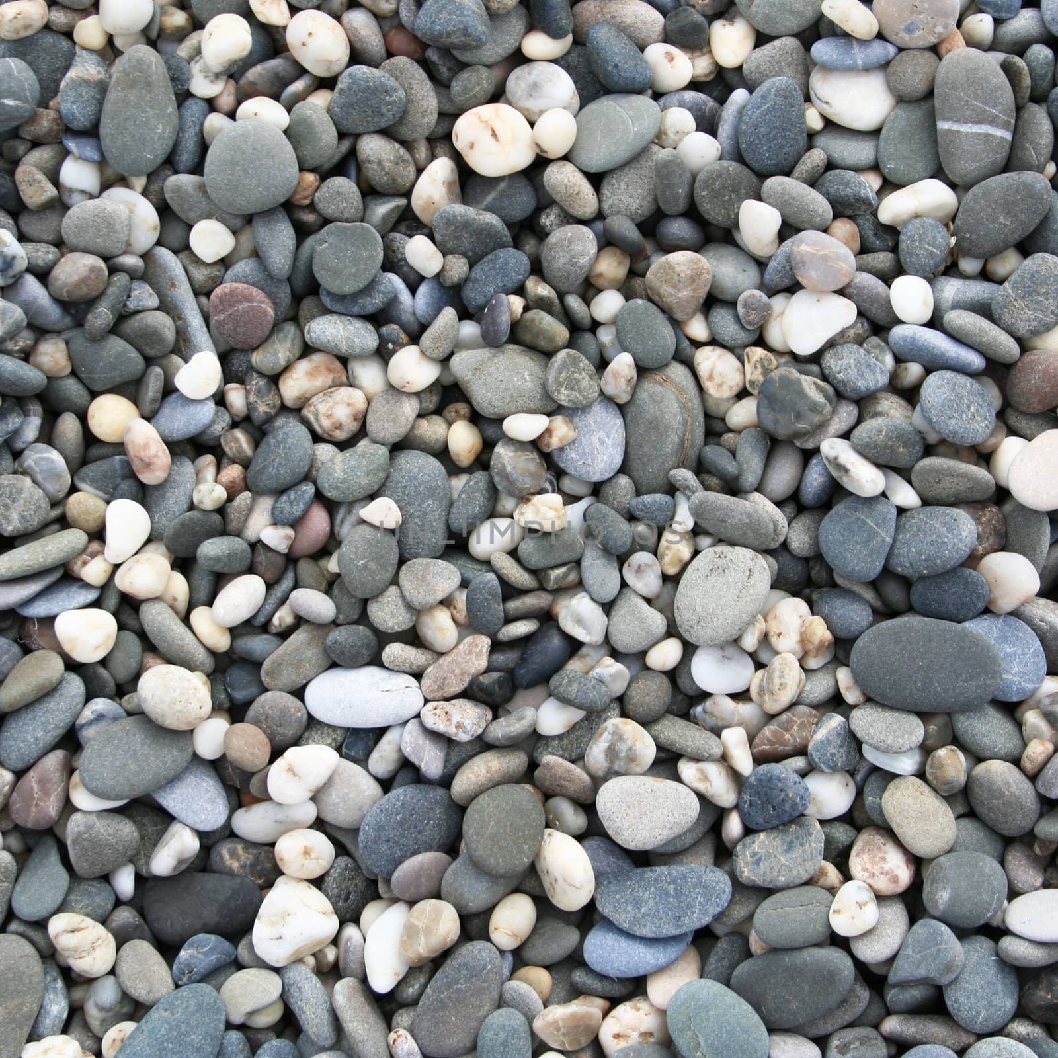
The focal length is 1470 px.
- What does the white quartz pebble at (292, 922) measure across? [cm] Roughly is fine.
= 3
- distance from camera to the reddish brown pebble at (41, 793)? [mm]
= 444
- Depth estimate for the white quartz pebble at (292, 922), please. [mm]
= 440
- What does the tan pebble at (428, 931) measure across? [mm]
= 16
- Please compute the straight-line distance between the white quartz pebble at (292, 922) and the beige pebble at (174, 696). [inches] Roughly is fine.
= 3
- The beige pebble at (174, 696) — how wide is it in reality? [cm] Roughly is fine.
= 2
